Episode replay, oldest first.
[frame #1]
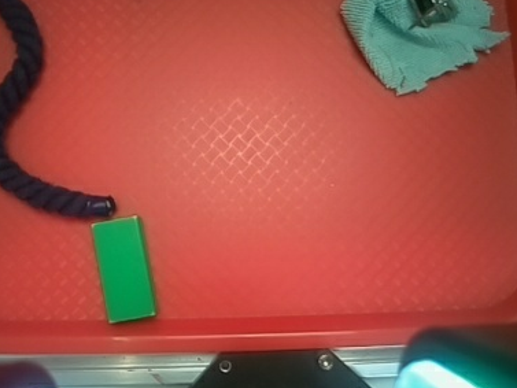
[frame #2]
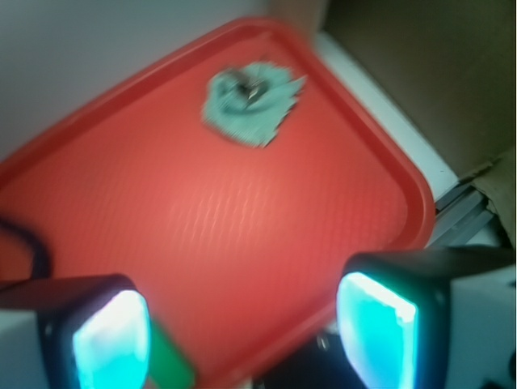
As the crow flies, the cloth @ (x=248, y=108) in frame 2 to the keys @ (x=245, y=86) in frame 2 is 2.2 cm.
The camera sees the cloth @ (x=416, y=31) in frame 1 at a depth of 29.7 cm.
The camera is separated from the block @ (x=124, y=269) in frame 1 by 26.3 cm.
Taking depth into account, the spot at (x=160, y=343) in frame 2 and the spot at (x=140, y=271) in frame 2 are 6.5 cm apart.
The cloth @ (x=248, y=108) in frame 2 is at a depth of 26.4 cm.
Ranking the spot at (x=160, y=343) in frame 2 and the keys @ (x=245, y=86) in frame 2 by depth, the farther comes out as the keys @ (x=245, y=86) in frame 2.
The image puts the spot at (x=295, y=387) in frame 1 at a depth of 25.2 cm.
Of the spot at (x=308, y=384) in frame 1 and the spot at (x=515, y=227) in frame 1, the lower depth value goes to the spot at (x=308, y=384) in frame 1.
